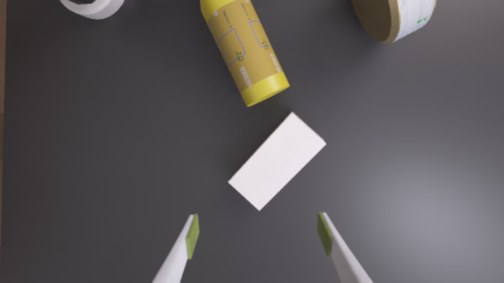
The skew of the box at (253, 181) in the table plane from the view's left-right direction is 49°.
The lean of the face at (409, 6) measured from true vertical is 53°.
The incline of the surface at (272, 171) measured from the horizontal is 0°.
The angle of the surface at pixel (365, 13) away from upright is 0°.
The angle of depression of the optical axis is 76°.
